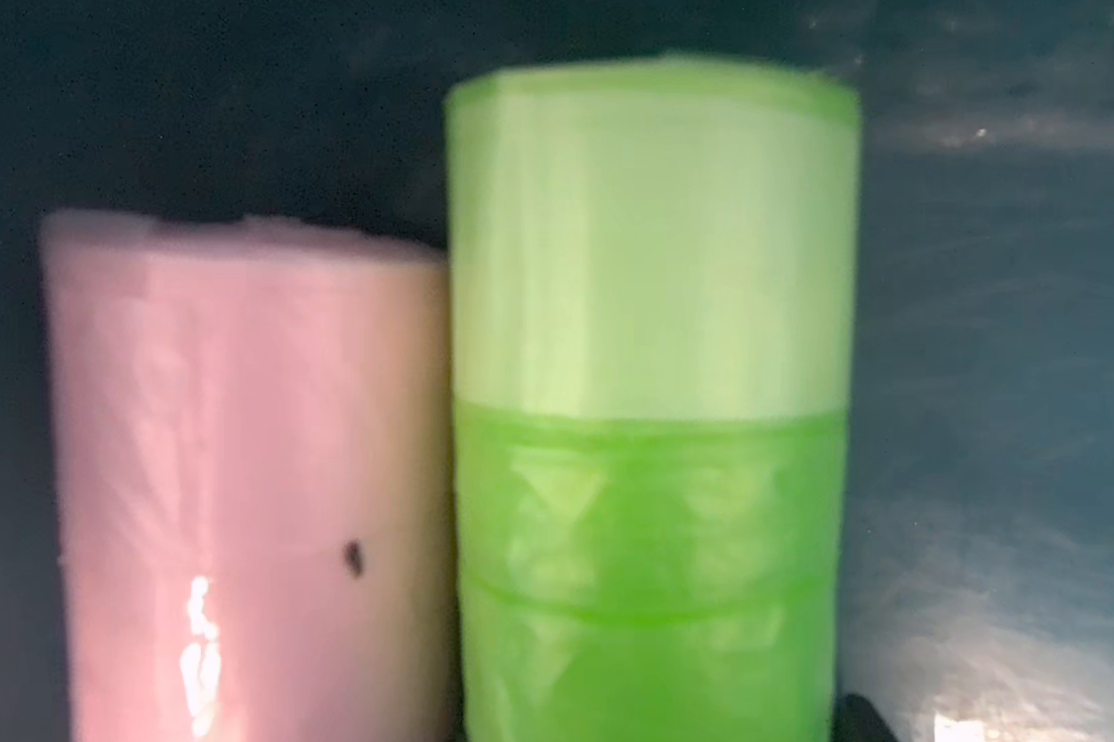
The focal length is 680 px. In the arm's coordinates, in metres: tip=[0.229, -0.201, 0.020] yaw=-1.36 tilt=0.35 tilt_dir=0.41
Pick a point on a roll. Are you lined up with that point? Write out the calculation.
Roll: at (252, 371)
Spot straight below the gripper: (657, 688)
Offset right in the image ≈ -0.036 m
Offset up in the image ≈ 0.051 m
Image right, in the arm's axes = (cos(yaw), sin(yaw)) = (cos(-1.36), sin(-1.36)) = (0.209, -0.978)
Image up, in the arm's axes = (-sin(yaw), cos(yaw)) = (0.978, 0.209)
Move = offset right × image right + offset up × image up = -0.036 × (0.209, -0.978) + 0.051 × (0.978, 0.209) = (0.042, 0.046) m
Target = tip + move = (0.229, -0.201) + (0.042, 0.046) = (0.271, -0.155) m
Distance to move = √(0.042² + 0.046²) = 0.062 m
Lined up (within 0.02 m)? 0.062 ≥ 0.02, so no
